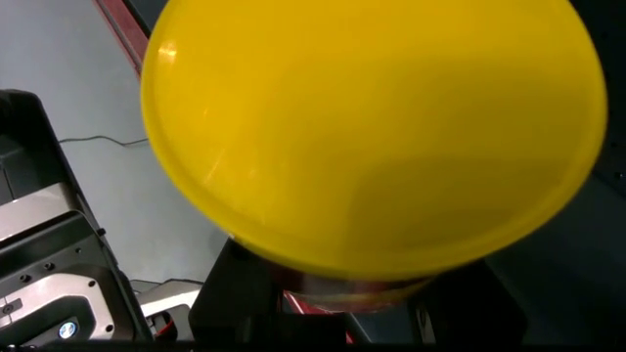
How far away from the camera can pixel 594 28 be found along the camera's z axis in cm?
26.5

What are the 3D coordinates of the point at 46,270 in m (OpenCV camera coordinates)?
(-0.330, 0.119, 0.397)

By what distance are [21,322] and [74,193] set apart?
0.159 metres

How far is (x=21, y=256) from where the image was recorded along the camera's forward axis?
1.291 ft

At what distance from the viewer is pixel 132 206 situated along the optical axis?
125.3cm

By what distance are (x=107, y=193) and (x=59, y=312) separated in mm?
1056

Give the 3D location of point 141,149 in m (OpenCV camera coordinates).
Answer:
(-0.719, -0.109, 1.349)

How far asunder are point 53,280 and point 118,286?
0.071m

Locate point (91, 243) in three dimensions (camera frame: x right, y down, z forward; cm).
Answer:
(-29.1, 9.2, 42.1)

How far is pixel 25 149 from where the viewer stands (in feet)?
1.487

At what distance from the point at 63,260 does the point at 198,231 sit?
0.801 meters

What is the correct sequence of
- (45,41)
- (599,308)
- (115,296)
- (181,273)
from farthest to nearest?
(45,41)
(181,273)
(115,296)
(599,308)

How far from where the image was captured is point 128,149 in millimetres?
1354

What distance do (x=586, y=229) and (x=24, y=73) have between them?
2.089 m

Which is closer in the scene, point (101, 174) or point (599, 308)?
point (599, 308)

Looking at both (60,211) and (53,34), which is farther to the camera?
(53,34)

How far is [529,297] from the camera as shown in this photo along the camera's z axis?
0.255 meters

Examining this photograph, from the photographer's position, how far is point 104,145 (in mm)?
1369

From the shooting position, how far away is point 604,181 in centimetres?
30.5

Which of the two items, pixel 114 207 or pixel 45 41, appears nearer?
pixel 114 207

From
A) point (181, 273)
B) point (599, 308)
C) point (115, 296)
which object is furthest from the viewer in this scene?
point (181, 273)

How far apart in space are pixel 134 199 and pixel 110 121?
0.410 meters

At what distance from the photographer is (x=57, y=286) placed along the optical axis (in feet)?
1.236
